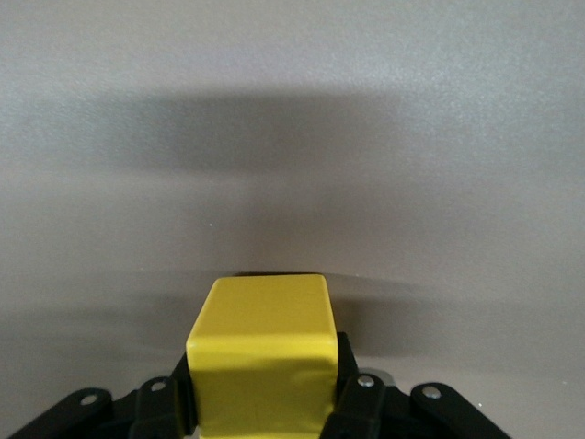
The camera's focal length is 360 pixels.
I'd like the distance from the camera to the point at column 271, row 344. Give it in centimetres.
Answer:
11.7 cm.
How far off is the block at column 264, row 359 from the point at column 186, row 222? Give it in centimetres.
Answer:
7.4 cm.
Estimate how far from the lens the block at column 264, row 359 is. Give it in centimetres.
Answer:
11.8 cm.
